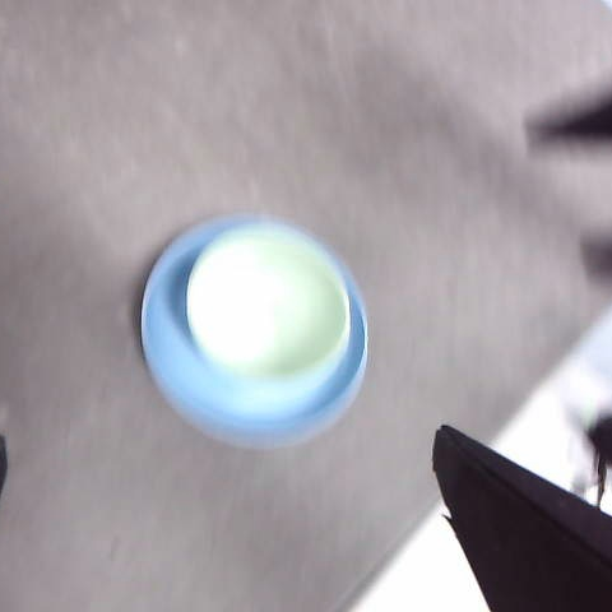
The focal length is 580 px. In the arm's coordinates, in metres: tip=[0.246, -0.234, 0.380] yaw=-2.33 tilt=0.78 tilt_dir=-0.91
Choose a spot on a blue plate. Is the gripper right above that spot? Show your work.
Blue plate: pixel (228, 407)
Going straight down, the gripper lands at: (157, 529)
Error right in the picture ≈ 0.055 m
Error up in the picture ≈ 0.093 m
Picture right, in the arm's axes = (cos(yaw), sin(yaw)) = (cos(-2.33), sin(-2.33)) = (-0.688, -0.725)
Picture up, in the arm's axes = (-sin(yaw), cos(yaw)) = (0.725, -0.688)
Move = error right × picture right + error up × picture up = 0.055 × (-0.688, -0.725) + 0.093 × (0.725, -0.688) = (0.030, -0.104) m
Goal = tip + move = (0.246, -0.234) + (0.030, -0.104) = (0.276, -0.338) m
Distance to move = √(0.030² + (-0.104)²) = 0.108 m
Lined up (within 0.02 m)? 0.108 ≥ 0.02, so no
